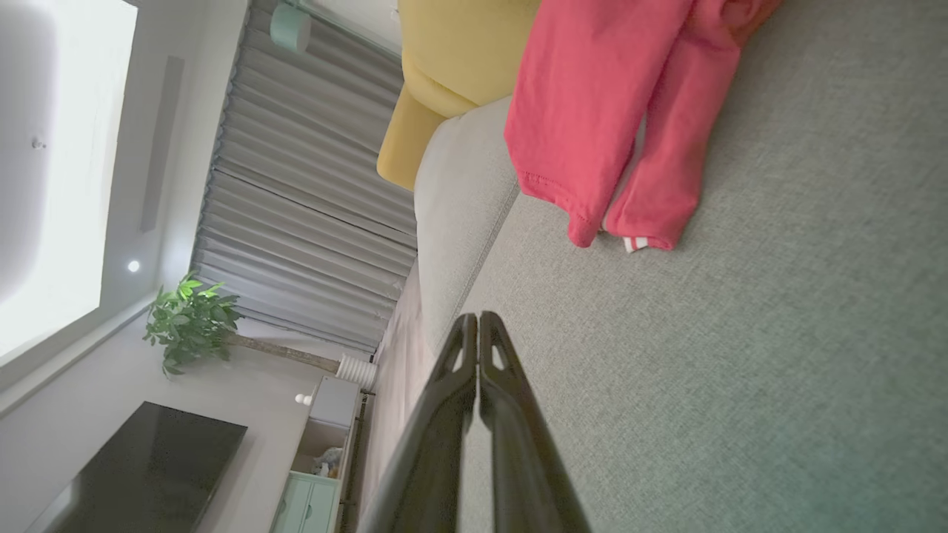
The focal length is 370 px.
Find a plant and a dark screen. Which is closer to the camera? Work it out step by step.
Plant: at (189, 323), depth ≈ 293.8 cm
Dark screen: at (140, 467), depth ≈ 210.5 cm
Comparison: 210.5 < 293.8
Closer to the camera: dark screen
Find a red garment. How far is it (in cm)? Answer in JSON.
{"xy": [601, 112], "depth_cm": 19.0}
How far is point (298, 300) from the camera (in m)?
3.946
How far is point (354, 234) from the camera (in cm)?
377.8
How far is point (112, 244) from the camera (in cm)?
280.9
